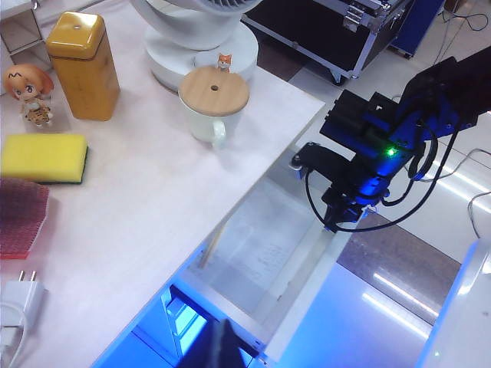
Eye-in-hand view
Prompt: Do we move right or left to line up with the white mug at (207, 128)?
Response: left

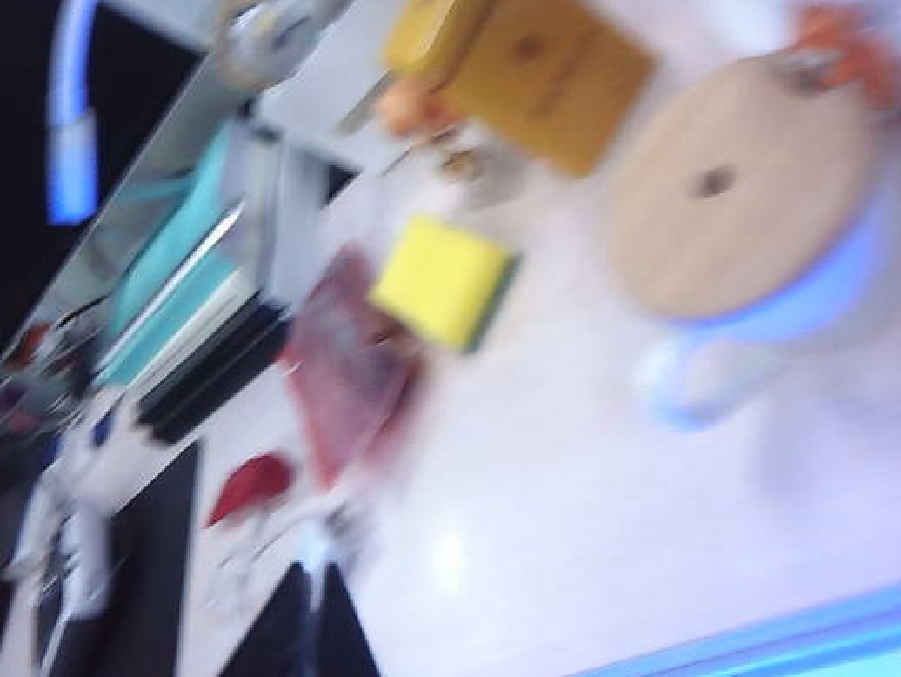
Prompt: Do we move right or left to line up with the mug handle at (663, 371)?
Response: right

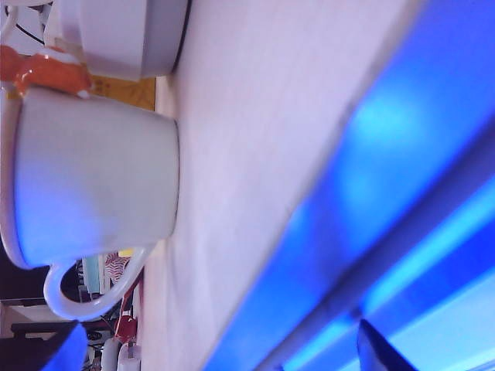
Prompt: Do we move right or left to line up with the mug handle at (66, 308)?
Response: left

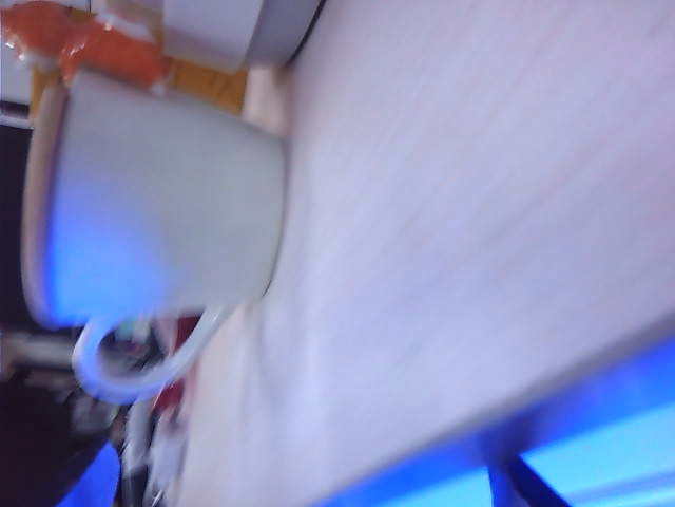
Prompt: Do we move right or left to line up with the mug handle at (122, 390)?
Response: left

